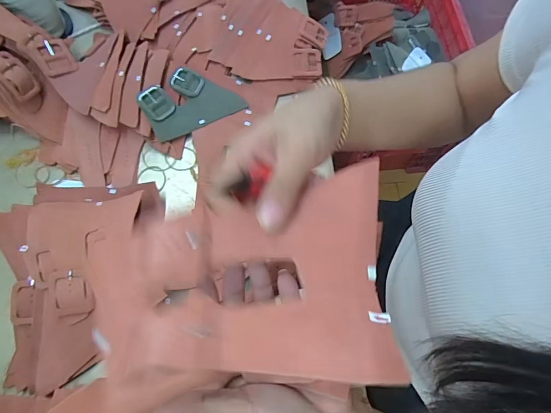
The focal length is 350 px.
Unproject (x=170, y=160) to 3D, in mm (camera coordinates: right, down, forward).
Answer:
(-160, -70, 529)

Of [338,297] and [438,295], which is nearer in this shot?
[338,297]

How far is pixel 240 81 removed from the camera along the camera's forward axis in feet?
1.85

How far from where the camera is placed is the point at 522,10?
261 mm

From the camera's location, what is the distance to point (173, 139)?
527mm

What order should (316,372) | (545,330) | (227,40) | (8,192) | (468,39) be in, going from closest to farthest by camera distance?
1. (316,372)
2. (545,330)
3. (8,192)
4. (227,40)
5. (468,39)

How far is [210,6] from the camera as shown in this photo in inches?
23.67

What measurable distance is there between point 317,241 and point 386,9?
0.80 meters

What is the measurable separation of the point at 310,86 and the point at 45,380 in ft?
1.77

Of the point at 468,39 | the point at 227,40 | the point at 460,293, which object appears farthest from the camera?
the point at 468,39

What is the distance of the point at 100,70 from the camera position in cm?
52.3

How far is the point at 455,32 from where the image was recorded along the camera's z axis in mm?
888

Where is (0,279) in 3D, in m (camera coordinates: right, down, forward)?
(-0.373, 0.100, 0.469)

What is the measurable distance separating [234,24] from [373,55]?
1.190 ft

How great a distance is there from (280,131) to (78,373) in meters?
0.41

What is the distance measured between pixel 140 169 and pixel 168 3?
29.2 cm

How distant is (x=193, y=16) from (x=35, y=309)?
19.83 inches

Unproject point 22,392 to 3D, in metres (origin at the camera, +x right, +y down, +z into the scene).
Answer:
(-0.307, 0.225, 0.418)

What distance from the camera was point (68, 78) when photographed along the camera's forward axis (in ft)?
1.67

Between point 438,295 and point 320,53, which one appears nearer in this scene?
point 438,295

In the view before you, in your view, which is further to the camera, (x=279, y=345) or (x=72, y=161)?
(x=72, y=161)

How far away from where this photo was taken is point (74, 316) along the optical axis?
416mm

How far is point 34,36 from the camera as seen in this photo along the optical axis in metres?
0.50
